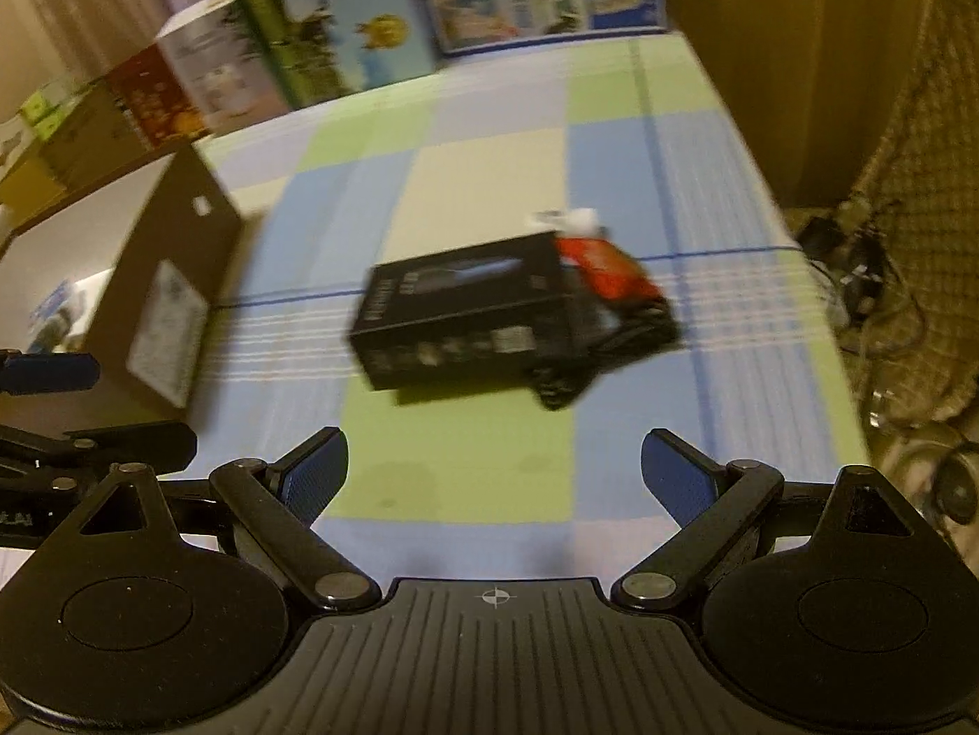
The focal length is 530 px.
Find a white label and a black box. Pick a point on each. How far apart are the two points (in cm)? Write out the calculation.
White label: at (172, 322), depth: about 35.0 cm
Black box: at (502, 307), depth: about 27.5 cm
Offset across the image: about 25.2 cm
Depth offset = 35.0 - 27.5 = 7.5 cm
Straight-line distance = sqrt(offset across the image^2 + depth offset^2) = sqrt(25.2^2 + 7.5^2) = 26.3 cm
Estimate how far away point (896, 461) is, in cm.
34.8
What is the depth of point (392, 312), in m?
0.295
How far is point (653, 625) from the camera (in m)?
0.050
